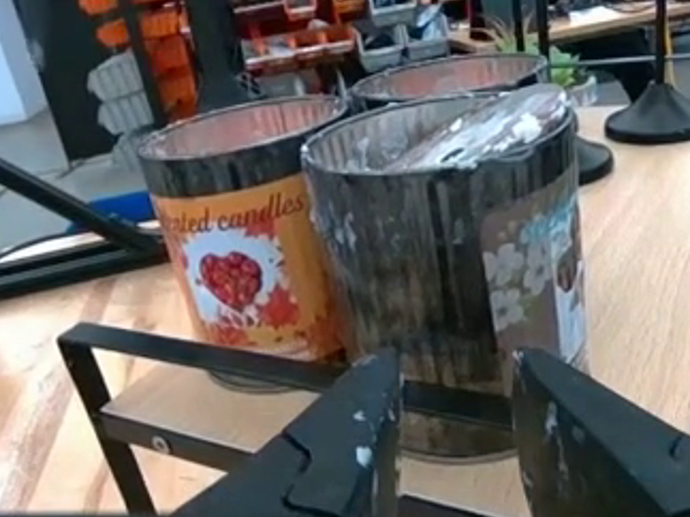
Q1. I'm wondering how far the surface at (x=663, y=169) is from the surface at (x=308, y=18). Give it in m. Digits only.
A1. 2.092

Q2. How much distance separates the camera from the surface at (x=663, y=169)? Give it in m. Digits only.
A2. 0.374

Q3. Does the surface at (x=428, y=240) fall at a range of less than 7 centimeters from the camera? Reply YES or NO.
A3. NO

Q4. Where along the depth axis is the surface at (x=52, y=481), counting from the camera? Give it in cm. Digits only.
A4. 46.9

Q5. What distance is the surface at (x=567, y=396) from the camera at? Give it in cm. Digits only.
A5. 8.3

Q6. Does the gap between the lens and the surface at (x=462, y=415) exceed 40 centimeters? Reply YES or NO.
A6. NO

